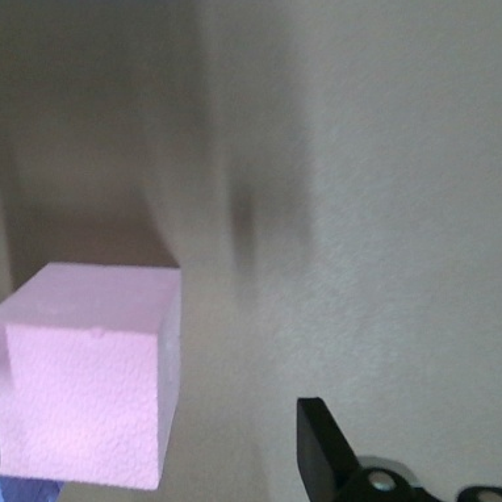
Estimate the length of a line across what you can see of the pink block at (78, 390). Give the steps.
Physical size ≈ 8.0 cm
Opposite edges: (74, 480), (84, 266)
Apparent size = √((84 - 74)² + (480 - 266)²) = 214 px
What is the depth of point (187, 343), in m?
0.225
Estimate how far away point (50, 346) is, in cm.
16.1
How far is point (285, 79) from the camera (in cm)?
19.4
